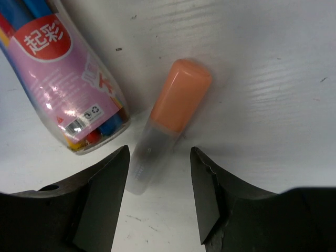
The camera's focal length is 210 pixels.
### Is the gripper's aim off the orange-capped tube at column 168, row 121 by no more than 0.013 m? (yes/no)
No

